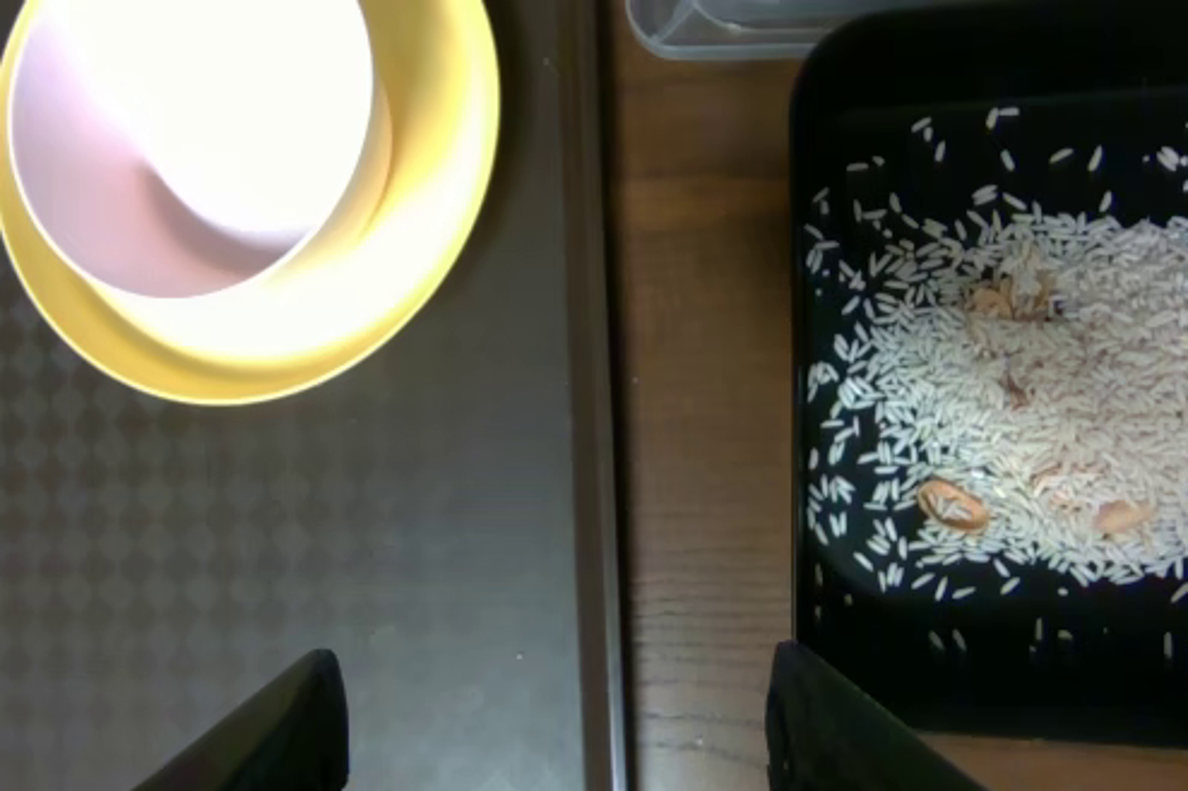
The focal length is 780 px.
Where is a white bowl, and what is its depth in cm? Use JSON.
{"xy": [203, 135], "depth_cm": 27.6}
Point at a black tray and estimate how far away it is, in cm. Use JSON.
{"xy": [1112, 70], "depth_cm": 21.4}
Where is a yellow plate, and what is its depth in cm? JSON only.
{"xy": [246, 345], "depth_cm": 27.3}
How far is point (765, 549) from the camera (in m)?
0.243
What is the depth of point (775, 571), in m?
0.242
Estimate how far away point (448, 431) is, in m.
0.260
